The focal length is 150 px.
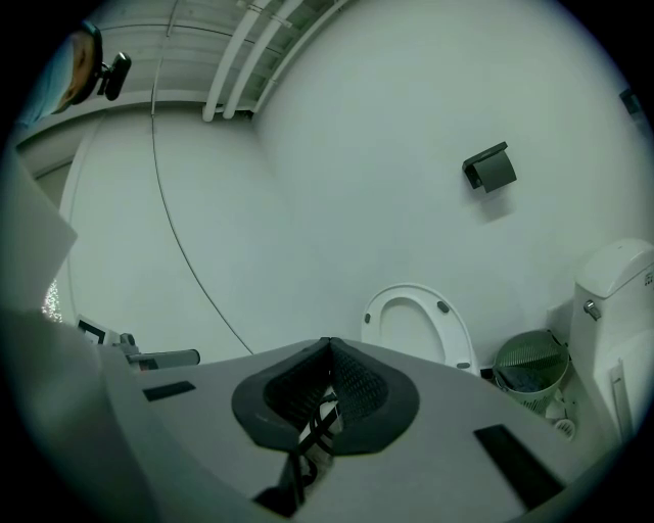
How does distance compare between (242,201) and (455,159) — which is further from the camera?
(242,201)

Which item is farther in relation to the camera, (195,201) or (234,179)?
(234,179)

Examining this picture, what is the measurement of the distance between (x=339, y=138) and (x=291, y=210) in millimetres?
644

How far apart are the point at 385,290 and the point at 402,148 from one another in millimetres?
637

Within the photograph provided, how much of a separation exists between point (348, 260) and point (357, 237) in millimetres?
168

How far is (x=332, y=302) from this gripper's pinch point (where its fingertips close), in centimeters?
111.2

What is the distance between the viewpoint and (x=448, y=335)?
36.3 cm

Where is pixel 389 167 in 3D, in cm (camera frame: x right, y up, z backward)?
(29.1, 45.6, -63.9)

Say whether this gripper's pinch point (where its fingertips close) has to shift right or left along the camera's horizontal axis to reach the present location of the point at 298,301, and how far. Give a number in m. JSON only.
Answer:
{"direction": "left", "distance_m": 0.190}

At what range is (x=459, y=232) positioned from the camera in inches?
21.12

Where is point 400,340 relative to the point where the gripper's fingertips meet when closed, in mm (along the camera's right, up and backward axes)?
(258, -222, -375)

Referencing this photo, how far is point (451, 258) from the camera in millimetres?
589

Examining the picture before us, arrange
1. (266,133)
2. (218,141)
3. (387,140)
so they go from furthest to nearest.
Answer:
(266,133), (218,141), (387,140)

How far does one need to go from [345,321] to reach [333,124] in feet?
4.43

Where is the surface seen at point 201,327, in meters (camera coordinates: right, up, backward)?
(-0.607, -0.311, -0.586)

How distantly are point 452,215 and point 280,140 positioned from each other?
51.65 inches

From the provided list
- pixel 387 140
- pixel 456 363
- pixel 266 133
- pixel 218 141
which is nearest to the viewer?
pixel 456 363

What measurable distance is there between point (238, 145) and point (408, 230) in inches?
59.60

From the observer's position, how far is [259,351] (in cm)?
72.2

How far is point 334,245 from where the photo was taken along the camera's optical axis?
1014 mm

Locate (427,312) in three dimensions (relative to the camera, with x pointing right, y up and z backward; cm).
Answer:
(30.0, -15.0, -41.1)

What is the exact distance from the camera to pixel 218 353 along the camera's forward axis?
23.24 inches

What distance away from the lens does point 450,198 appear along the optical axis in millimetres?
522

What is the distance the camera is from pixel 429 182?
21.78 inches

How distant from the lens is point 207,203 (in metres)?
0.78

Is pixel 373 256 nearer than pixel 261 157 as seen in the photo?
Yes

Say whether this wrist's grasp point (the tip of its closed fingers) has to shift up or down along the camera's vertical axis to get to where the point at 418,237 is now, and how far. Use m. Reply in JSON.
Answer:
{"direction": "up", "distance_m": 0.171}
